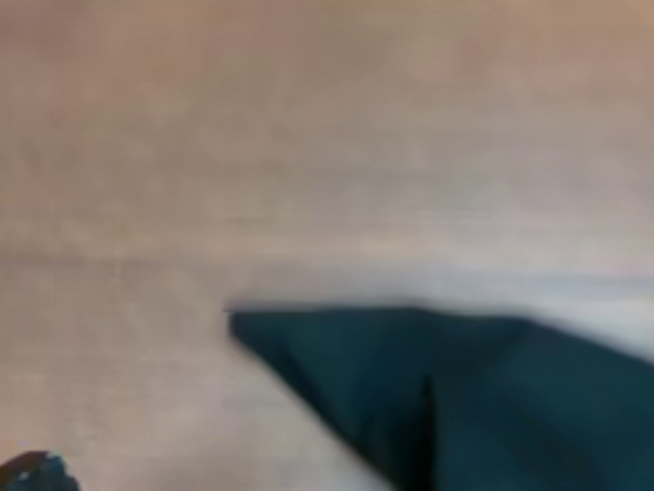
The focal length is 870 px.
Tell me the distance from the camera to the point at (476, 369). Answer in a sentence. It's 31.1 centimetres away.
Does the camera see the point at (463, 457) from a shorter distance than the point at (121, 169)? Yes
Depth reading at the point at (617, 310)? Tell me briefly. Roughly 31.9 centimetres from the viewpoint.
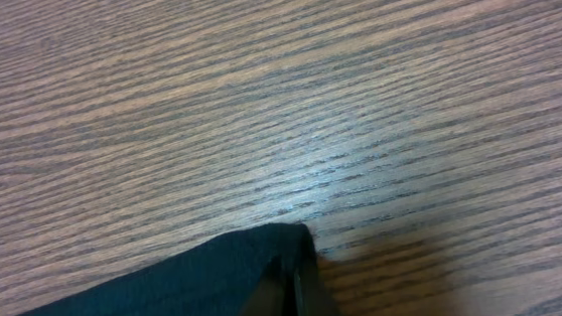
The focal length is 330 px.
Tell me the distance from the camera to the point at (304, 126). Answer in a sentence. It's 11.2 centimetres away.
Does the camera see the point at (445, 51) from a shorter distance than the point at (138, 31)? Yes
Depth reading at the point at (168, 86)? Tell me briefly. Roughly 12.7 centimetres from the viewpoint.
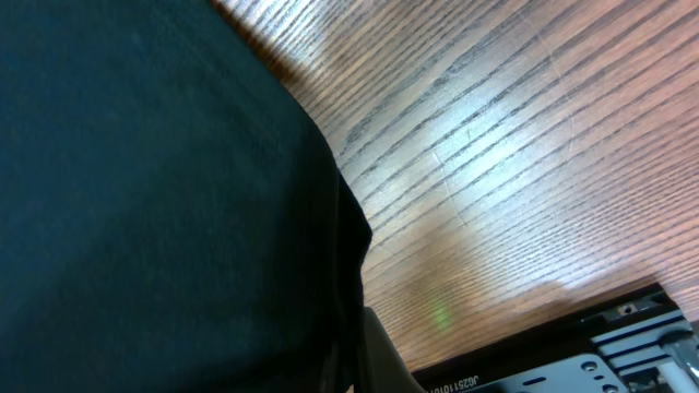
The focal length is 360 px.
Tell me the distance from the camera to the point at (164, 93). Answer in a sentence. It's 14.6 centimetres away.
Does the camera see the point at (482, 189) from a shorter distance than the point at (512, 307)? Yes
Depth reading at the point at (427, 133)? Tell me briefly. Roughly 16.4 centimetres from the viewpoint.
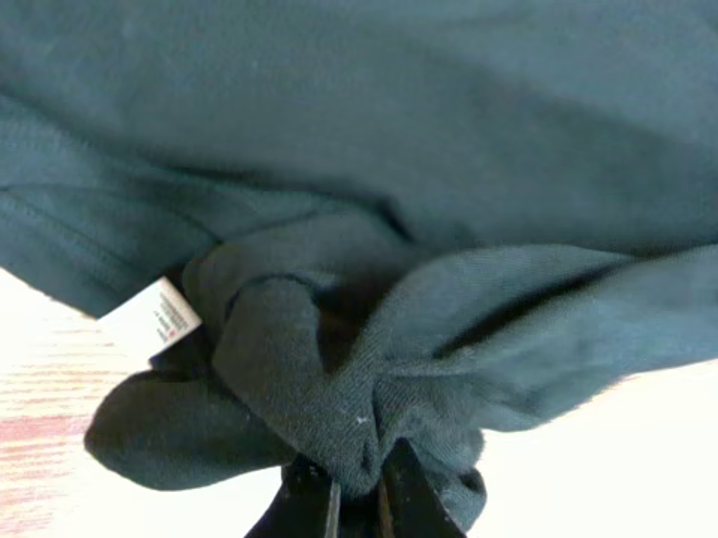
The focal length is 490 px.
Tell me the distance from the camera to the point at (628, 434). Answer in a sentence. It's 30.8 centimetres away.
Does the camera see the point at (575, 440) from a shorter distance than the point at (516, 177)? No
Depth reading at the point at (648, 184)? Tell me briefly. Roughly 25.1 centimetres from the viewpoint.
